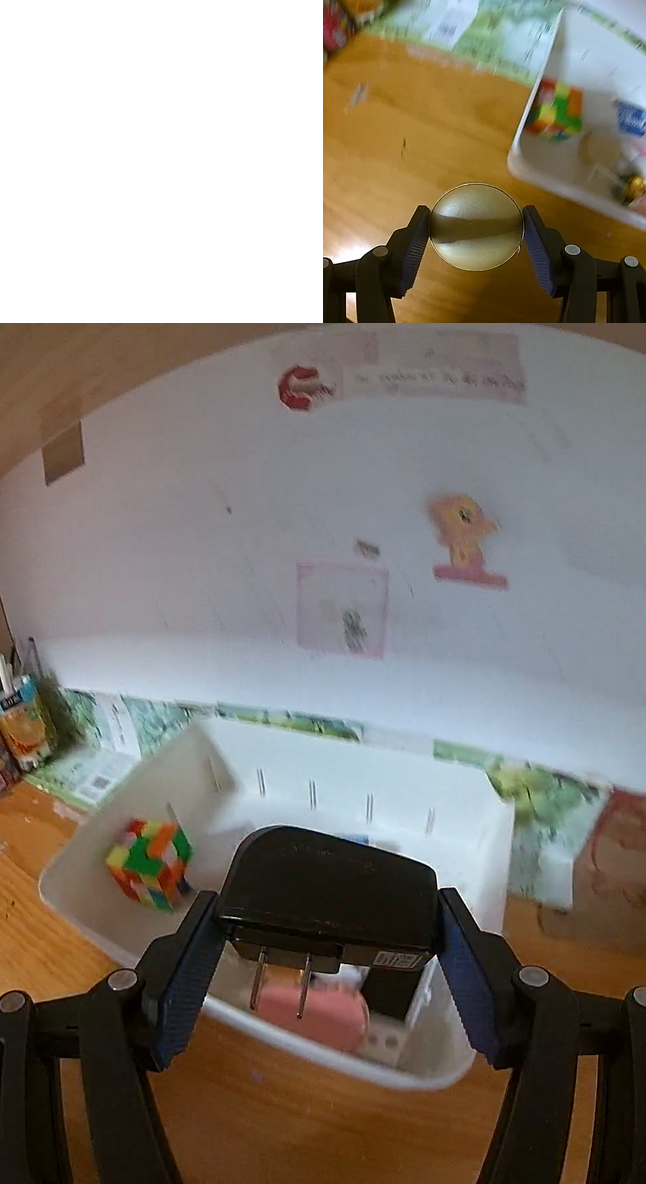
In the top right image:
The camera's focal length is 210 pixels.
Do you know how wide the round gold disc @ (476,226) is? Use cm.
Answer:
5 centimetres
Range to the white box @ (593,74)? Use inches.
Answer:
11 inches
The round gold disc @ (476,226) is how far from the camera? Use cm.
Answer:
10 centimetres
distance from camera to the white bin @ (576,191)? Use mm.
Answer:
210 millimetres
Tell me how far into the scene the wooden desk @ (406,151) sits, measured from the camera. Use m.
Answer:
0.24 metres
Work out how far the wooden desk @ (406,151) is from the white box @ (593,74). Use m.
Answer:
0.29 metres
